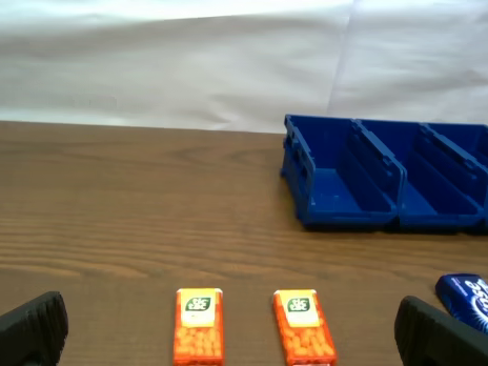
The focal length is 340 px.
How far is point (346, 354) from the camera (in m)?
0.26
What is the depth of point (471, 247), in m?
0.38
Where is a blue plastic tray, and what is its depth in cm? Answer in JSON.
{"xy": [374, 173], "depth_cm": 39.4}
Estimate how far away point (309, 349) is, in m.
0.25
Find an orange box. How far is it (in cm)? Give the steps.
Position in the image: (200, 331)
Endpoints: (175, 329), (222, 329)
Apparent size = 222 - 175 = 47 px
Actual size ≈ 3.6 cm
Depth = focal length × actual size / apparent size = 340 × 3.6 / 47 = 26.0 cm
